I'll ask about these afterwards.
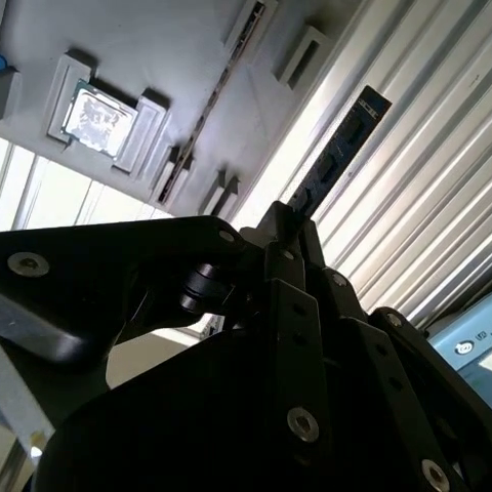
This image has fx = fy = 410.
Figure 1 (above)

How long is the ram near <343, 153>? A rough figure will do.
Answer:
around 5 cm
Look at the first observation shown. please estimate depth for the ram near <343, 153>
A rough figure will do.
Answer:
around 14 cm
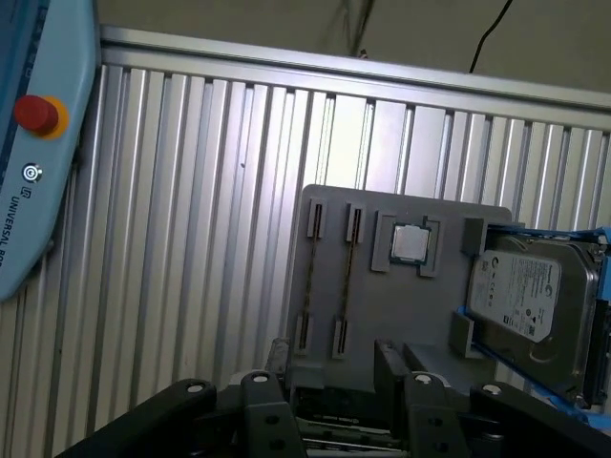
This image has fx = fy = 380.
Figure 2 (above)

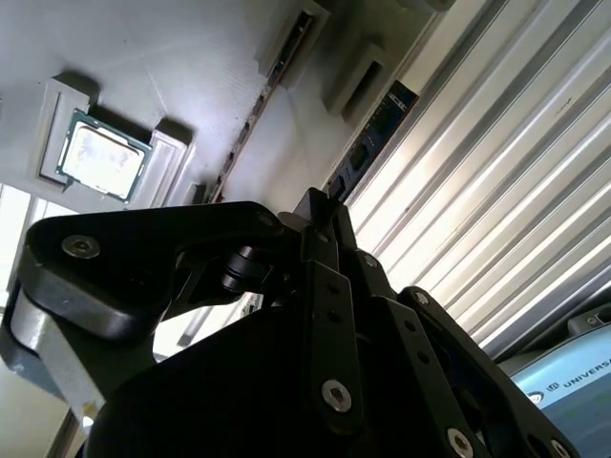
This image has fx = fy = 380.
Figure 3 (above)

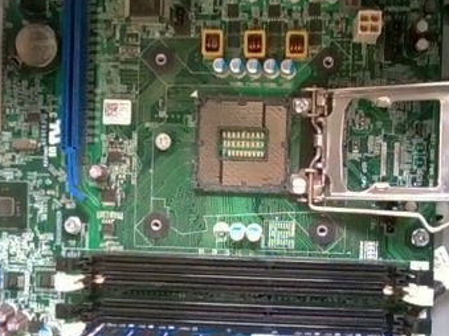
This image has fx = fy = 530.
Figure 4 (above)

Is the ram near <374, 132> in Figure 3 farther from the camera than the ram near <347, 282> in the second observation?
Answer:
no
